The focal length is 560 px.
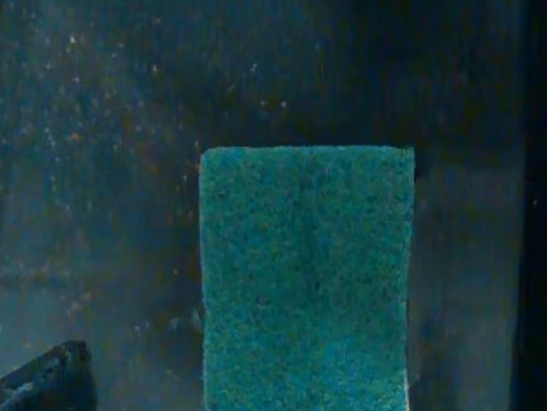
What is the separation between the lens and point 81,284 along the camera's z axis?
0.564ft

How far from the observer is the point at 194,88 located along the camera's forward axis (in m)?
0.177

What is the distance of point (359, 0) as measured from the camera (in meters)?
0.176

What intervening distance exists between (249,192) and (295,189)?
1.2cm

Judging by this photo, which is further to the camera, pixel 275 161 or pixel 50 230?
pixel 50 230

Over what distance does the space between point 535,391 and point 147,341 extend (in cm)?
11.0

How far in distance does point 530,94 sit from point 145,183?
0.121m

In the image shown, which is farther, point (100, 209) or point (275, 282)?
point (100, 209)

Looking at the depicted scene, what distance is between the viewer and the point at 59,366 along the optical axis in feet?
0.288

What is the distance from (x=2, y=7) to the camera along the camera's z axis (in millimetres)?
185

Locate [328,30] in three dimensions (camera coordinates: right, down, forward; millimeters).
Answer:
(18, -56, 176)

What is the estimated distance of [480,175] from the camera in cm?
16.5

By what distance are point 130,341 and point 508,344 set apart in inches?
4.28

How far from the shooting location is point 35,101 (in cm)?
18.1

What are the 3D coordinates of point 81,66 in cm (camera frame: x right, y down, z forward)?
(-6.0, -4.4, 18.2)

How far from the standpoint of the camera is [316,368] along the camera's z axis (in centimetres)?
13.8

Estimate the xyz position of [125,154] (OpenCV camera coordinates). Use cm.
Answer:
(-4.5, -1.6, 17.6)

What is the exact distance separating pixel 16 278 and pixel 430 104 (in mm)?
135

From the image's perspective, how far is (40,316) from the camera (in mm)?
172

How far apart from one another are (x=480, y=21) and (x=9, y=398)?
16.2cm
